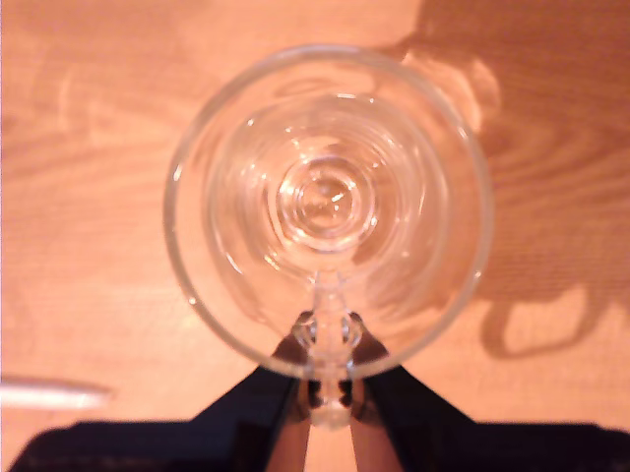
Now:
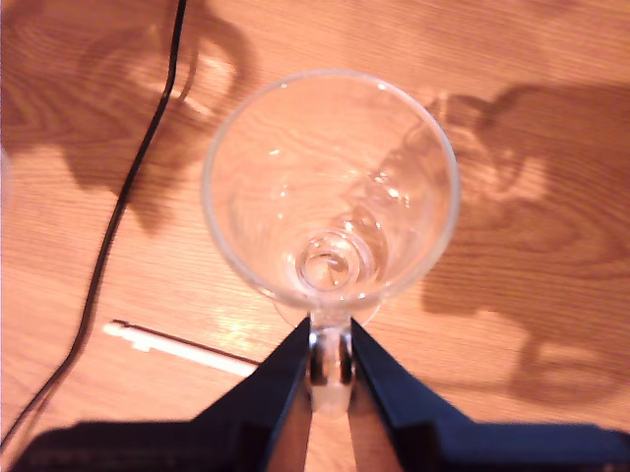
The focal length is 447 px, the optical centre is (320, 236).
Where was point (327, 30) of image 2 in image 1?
out of view
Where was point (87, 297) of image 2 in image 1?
out of view
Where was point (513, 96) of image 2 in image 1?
out of view
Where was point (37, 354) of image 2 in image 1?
out of view
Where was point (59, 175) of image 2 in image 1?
out of view
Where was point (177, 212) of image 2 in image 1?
out of view
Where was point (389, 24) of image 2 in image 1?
out of view
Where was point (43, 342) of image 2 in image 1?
out of view
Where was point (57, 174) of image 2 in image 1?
out of view
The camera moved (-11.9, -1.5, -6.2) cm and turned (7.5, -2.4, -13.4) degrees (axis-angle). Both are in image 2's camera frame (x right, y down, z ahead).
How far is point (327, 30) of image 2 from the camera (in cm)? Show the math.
Same point in image 1: out of view, so can't triangulate
Depth ≈ 28.0 cm
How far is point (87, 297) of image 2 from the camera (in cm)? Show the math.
Same point in image 1: out of view, so can't triangulate
Depth ≈ 29.1 cm
